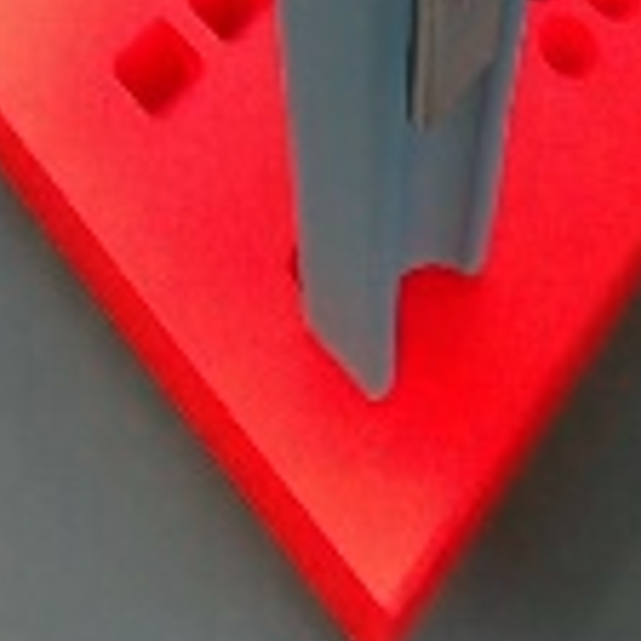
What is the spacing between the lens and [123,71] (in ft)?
0.745

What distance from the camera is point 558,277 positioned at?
0.202 meters

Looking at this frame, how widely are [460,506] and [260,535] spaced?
0.216ft

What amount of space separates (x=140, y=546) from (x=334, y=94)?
12.3 cm

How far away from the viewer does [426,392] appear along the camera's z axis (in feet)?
0.635

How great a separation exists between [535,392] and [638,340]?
7.1cm

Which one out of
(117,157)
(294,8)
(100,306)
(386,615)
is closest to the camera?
(294,8)

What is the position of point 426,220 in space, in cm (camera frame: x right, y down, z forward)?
(2.2, -1.6, 18.4)

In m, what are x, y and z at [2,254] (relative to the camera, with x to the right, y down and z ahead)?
(-0.093, -0.015, 0.262)

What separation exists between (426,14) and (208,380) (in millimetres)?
89

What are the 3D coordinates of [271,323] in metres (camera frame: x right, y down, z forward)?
(-0.011, 0.000, 0.200)

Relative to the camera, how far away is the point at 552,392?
0.214 m

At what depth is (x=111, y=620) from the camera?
227mm

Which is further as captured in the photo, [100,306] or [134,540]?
[100,306]

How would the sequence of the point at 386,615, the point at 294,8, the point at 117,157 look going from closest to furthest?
the point at 294,8
the point at 386,615
the point at 117,157

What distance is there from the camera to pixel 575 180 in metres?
0.211

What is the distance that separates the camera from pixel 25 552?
0.763 ft

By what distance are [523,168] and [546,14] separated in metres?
0.038

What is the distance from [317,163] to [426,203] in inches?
1.20

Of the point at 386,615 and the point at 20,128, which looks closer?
the point at 386,615

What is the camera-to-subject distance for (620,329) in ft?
0.823

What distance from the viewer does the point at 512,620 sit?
225mm
